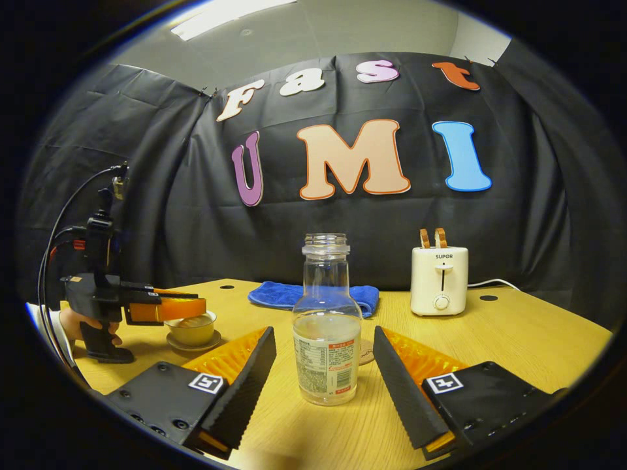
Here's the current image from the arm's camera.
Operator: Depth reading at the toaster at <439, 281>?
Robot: Maybe 350 mm.
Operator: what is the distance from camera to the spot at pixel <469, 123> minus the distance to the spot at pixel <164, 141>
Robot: Close to -488 mm.
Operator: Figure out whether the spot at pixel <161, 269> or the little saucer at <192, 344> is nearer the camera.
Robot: Should be the little saucer at <192, 344>.
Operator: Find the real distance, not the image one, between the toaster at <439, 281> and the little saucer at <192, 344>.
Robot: I get 452 mm.
